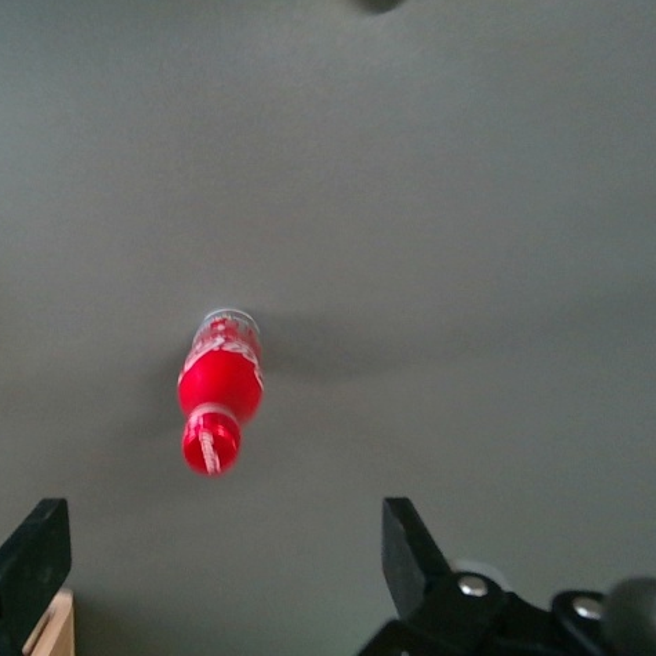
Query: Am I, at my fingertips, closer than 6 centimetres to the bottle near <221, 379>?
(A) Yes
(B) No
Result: (B) No
